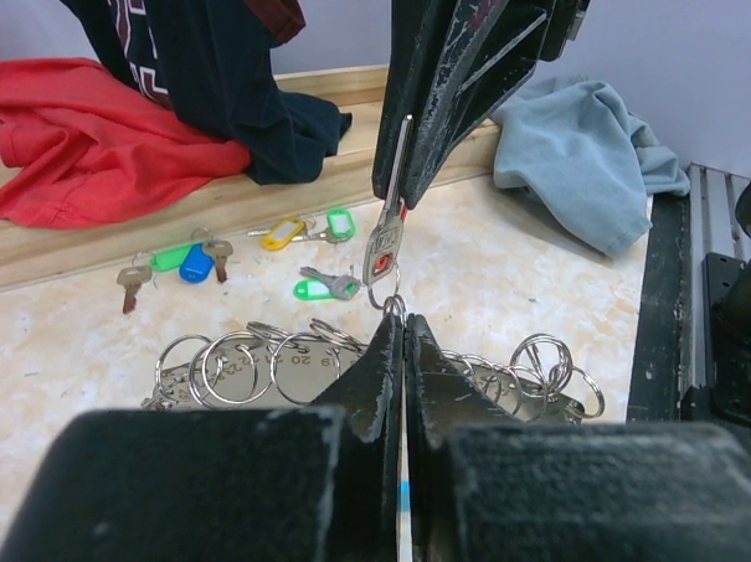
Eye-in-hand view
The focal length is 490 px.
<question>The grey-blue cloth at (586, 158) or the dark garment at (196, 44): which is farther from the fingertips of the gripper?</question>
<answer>The grey-blue cloth.</answer>
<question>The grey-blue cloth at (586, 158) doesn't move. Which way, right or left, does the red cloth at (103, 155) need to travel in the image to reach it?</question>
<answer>Right.</answer>
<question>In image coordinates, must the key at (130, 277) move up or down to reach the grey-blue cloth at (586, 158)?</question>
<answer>Up.</answer>
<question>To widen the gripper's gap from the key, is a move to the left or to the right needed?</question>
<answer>Right.</answer>
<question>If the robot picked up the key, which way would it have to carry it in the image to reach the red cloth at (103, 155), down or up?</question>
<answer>Up.</answer>
